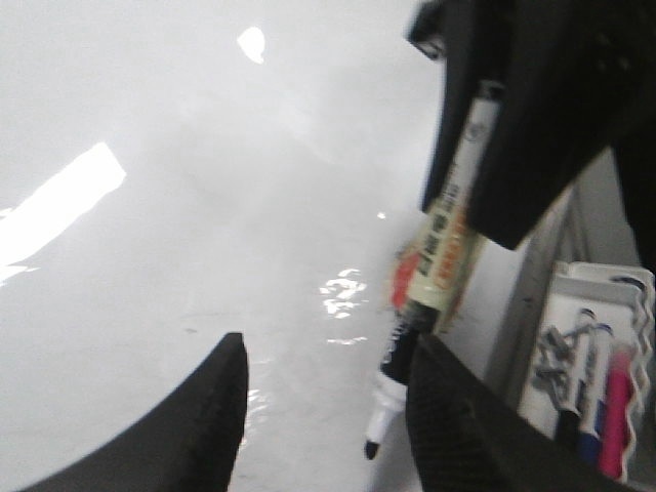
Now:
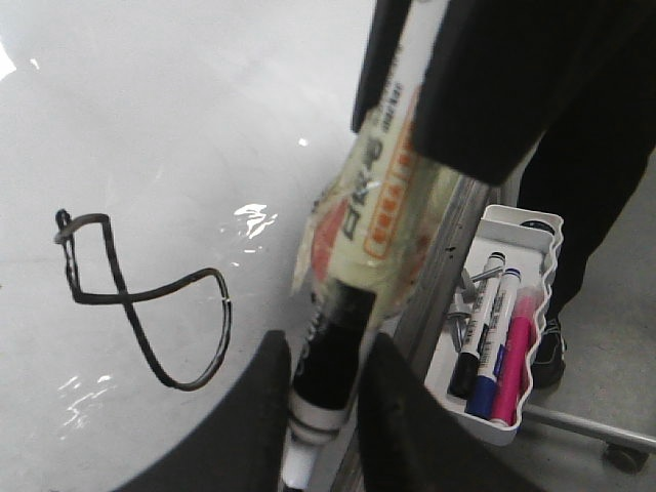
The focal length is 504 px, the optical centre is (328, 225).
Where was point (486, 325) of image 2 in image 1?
[582, 381]
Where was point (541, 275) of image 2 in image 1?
[633, 329]
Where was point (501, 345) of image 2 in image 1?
[600, 401]
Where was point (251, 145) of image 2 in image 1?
[345, 223]
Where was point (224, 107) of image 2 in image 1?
[322, 196]
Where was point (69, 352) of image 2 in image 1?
hidden
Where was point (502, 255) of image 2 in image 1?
[591, 312]
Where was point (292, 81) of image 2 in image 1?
[373, 170]
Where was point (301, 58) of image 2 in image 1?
[379, 151]
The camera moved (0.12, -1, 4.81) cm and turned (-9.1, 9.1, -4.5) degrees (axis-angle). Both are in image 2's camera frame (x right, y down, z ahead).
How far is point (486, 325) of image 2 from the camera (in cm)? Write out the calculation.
In image 1: (582, 381)
Lens distortion: small
Corrected for the turn = (582, 381) rotated by (9.1, -9.1, 4.5) degrees = (473, 304)
Disparity in y = 304 - 325 = -21 px
Pixels from centre = 304 - 225 = 79 px
Depth = (focal length × move down - pixels from centre × move ahead) / disparity = (504 × (-1) - 79 × 4.81) / (-21) = (-504 - 379.99) / (-21) = -883.99 / (-21) = 42.1 cm
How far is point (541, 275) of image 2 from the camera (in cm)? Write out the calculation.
In image 1: (633, 329)
Lens distortion: small
Corrected for the turn = (633, 329) rotated by (9.1, -9.1, 4.5) degrees = (522, 261)
Disparity in x = 522 - 541 = -19 px
Pixels from centre = 522 - 328 = 194 px
Depth = (focal length × move right - pixels from centre × move ahead) / disparity = (504 × 0.12 - 194 × 4.81) / (-19) = (60.48 - 933.14) / (-19) = -872.66 / (-19) = 45.9 cm
